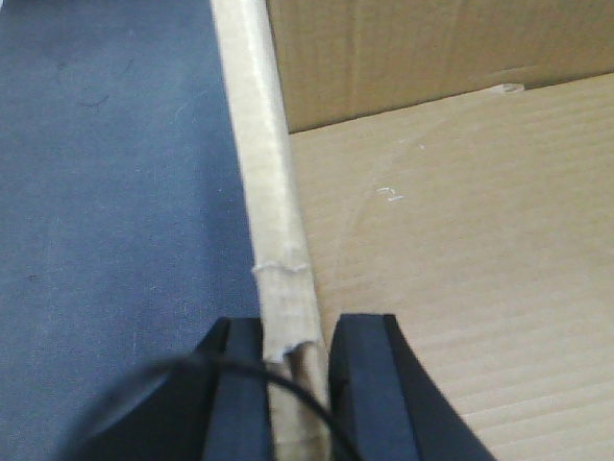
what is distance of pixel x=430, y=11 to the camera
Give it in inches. 10.2 in
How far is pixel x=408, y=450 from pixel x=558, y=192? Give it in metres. 0.281 m
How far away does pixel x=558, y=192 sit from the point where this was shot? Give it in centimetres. 31.1 cm
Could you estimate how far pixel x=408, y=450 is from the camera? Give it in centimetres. 7.1 cm
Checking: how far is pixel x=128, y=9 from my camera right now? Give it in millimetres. 798 mm
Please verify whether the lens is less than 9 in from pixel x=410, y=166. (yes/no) no
